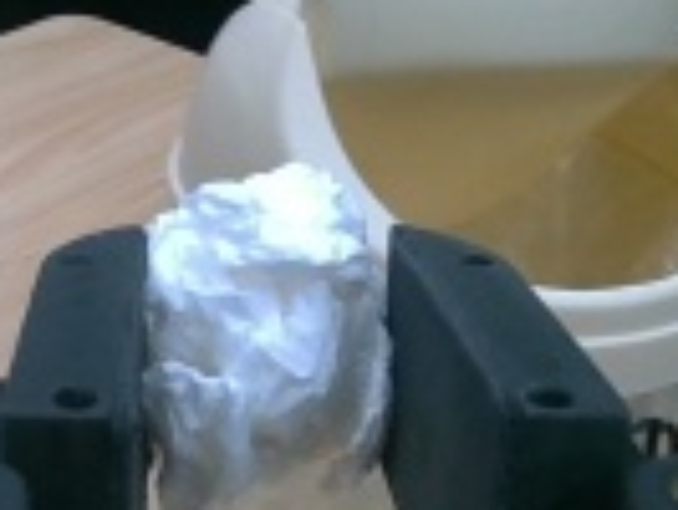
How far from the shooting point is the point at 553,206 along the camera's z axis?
325 millimetres

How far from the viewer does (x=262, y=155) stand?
22.7 cm

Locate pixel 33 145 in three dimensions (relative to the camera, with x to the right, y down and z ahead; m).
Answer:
(-0.156, -0.056, 0.547)

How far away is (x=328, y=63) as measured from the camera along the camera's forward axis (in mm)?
227

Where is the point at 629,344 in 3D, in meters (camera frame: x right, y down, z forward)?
(0.055, 0.017, 0.226)

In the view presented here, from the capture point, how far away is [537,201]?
1.070ft

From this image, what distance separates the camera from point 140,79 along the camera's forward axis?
631mm

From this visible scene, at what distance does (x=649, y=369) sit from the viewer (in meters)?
0.232

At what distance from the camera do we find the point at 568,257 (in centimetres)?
32.3

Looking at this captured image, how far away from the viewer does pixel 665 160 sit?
0.298m

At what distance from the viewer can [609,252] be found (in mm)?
314
